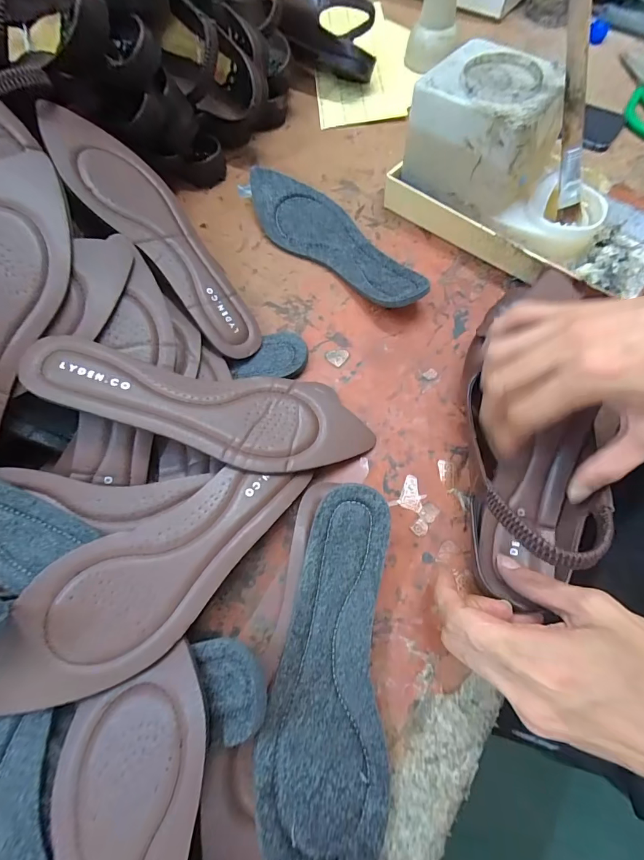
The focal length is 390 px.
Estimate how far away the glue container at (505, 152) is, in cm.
37.4
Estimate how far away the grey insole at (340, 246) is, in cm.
40.2
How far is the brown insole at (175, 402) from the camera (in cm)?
29.6
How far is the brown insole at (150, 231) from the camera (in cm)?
34.1
